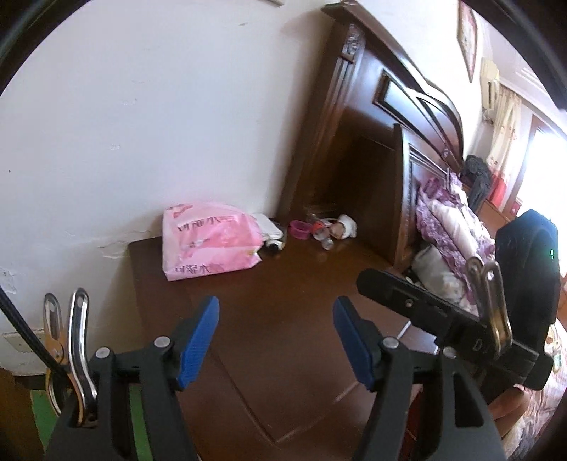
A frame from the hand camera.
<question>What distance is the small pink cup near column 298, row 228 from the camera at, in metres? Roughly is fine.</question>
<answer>0.43 metres</answer>
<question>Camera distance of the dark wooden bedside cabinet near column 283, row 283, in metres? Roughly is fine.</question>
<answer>0.31 metres</answer>
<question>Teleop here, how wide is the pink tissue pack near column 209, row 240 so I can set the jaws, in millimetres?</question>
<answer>135 millimetres</answer>
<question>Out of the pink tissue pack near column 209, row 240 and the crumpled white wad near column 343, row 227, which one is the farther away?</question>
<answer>the crumpled white wad</answer>
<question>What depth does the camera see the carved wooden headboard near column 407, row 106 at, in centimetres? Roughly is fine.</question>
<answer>42 centimetres</answer>
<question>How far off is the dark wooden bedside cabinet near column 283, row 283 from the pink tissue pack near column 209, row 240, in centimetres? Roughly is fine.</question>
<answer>12 centimetres</answer>
